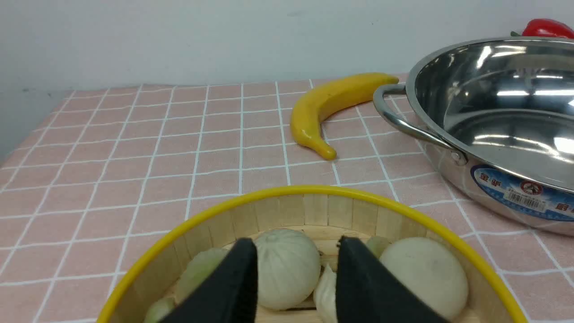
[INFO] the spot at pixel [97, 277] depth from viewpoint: 0.294 metres.
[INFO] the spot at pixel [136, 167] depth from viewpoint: 0.396 metres.
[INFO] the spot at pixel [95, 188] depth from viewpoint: 0.372 metres.
